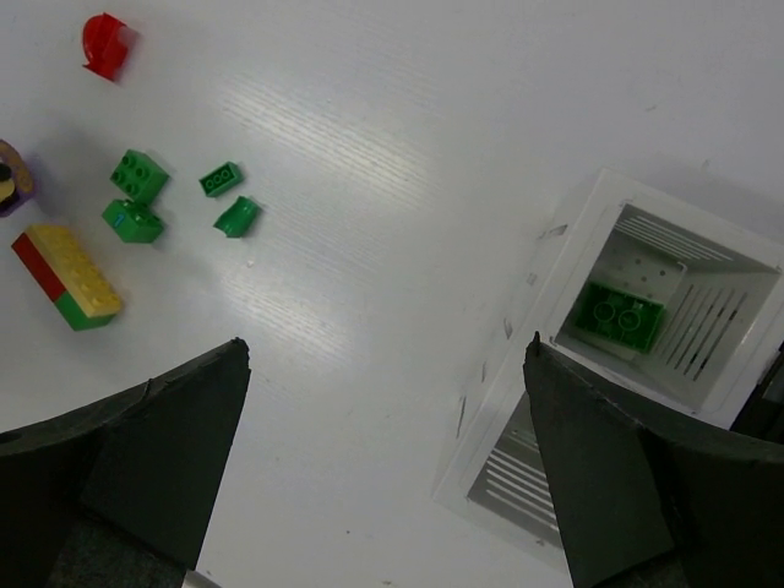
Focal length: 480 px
> how far to the yellow brick seen at [55, 244] from the fingertips
397 mm
> Is the green brick seen at [137, 177] within a radius of 200 mm around the gripper fingertips? Answer yes or no.
no
